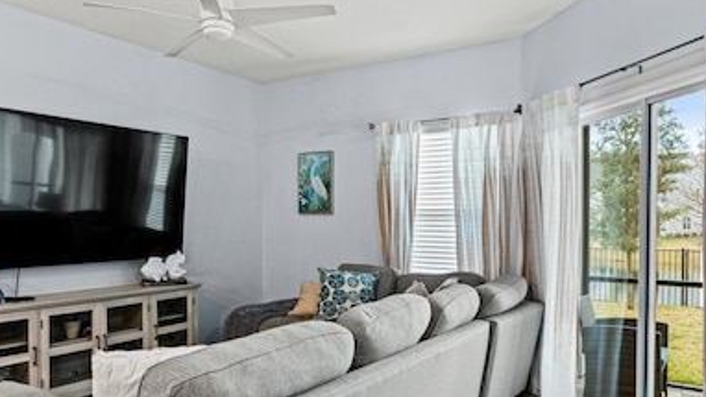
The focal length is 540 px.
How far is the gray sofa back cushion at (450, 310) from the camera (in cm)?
286.3
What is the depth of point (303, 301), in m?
4.535
